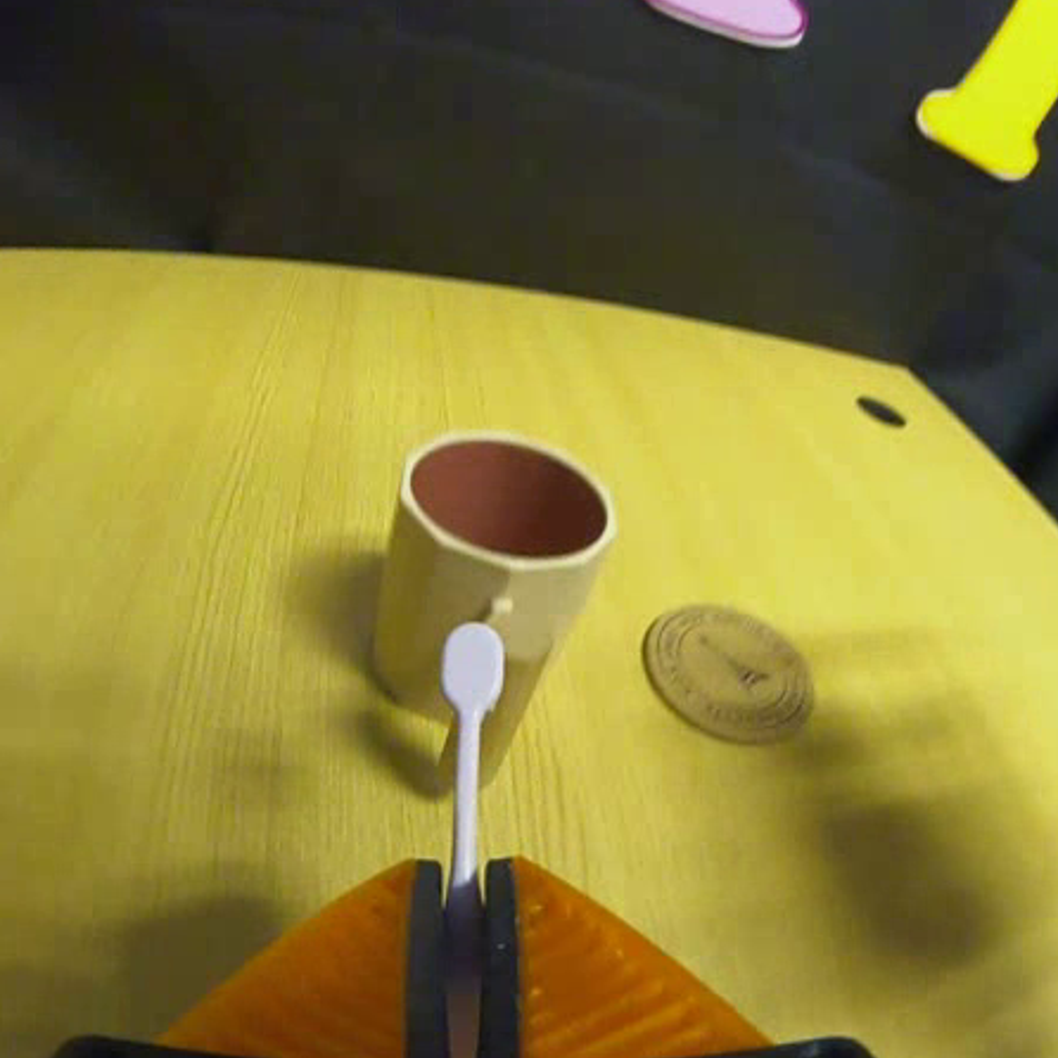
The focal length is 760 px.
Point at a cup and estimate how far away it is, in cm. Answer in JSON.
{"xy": [492, 580], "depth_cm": 23.1}
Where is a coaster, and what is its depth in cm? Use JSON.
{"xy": [727, 674], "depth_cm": 34.1}
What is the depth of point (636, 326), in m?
0.644
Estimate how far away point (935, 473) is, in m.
0.565
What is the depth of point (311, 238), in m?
0.594
